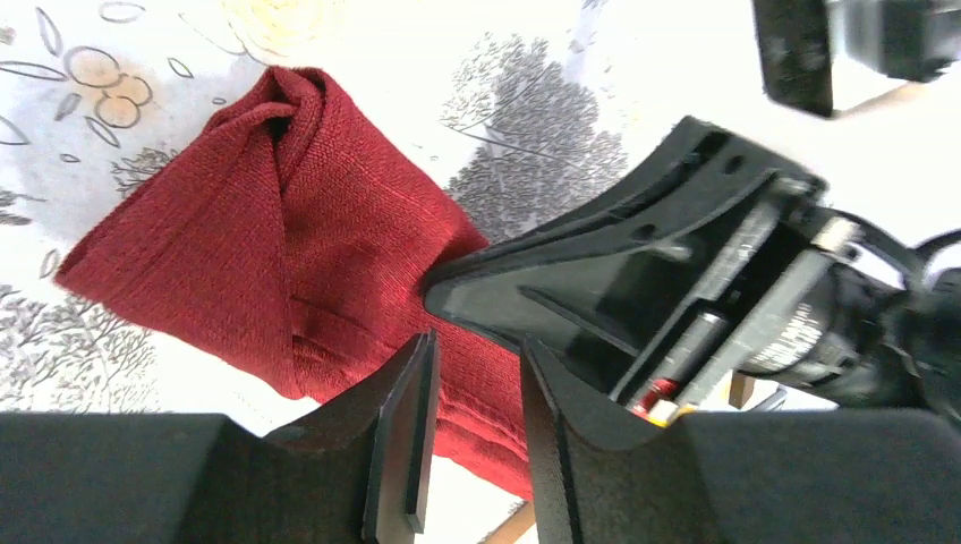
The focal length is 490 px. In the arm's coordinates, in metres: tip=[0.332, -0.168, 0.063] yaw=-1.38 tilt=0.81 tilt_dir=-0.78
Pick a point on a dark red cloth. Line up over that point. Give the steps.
Dark red cloth: pixel (262, 255)
Spot straight below the gripper: (429, 308)
Offset right in the picture ≈ -0.050 m
Offset up in the picture ≈ 0.035 m
Picture right, in the arm's axes = (cos(yaw), sin(yaw)) = (cos(-1.38), sin(-1.38)) = (0.190, -0.982)
Picture up, in the arm's axes = (-sin(yaw), cos(yaw)) = (0.982, 0.190)
Move = offset right * picture right + offset up * picture up = -0.050 * (0.190, -0.982) + 0.035 * (0.982, 0.190) = (0.025, 0.056) m
Target = tip + move = (0.332, -0.168) + (0.025, 0.056) = (0.357, -0.112) m
Distance to move = sqrt(0.025^2 + 0.056^2) = 0.061 m
Lined up before moving (within 0.02 m)? 0.061 >= 0.02, so no
